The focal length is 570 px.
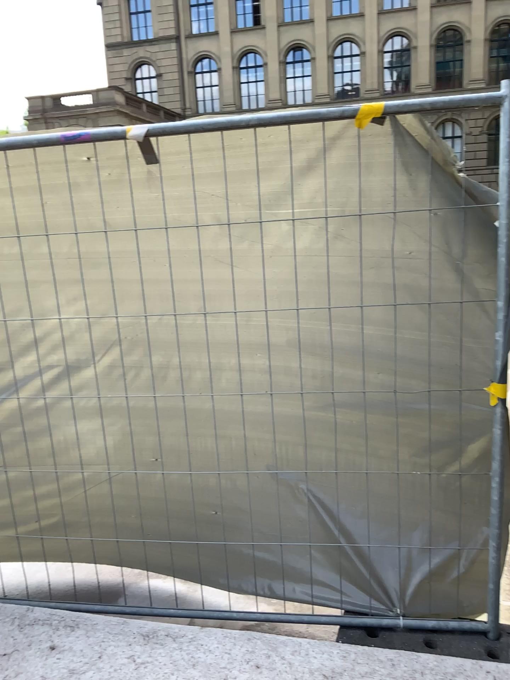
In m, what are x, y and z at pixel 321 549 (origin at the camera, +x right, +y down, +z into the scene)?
(0.27, 0.86, 2.31)

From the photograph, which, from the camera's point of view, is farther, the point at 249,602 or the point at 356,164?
the point at 249,602

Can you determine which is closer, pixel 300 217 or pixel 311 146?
pixel 311 146

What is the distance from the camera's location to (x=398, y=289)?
1.95m

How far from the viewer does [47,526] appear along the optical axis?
8.85 feet

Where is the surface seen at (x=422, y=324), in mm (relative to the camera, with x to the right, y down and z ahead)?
(572, -48, 1948)

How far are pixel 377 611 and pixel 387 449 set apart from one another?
24.1 inches

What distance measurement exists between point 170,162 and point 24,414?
139 centimetres

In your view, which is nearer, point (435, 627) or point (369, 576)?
point (435, 627)

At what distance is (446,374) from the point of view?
196cm

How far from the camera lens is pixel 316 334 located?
214 cm

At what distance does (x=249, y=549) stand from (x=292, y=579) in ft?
0.69

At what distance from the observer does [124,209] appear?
208cm

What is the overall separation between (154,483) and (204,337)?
30.6 inches

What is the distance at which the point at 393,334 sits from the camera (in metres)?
2.01

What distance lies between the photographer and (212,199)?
1992 mm

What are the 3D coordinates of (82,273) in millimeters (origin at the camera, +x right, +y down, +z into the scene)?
(-697, -258, 2271)

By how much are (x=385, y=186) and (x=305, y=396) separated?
0.87 meters

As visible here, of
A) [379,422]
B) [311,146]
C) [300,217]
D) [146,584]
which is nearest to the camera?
[311,146]

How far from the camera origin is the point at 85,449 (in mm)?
2596

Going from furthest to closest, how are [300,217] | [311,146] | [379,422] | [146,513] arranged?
[146,513] → [379,422] → [300,217] → [311,146]

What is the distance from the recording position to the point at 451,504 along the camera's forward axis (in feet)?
7.01

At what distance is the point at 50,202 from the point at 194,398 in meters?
0.97
